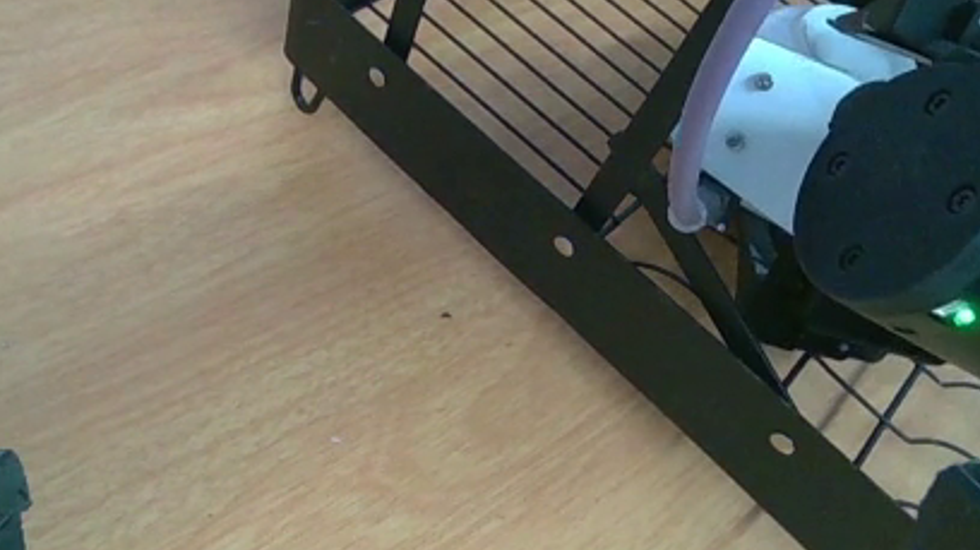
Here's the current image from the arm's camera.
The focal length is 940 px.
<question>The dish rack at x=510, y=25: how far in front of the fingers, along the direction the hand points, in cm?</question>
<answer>About 39.0 centimetres</answer>
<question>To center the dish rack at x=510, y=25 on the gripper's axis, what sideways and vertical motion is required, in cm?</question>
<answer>Right 1.7 centimetres, then down 6.5 centimetres</answer>
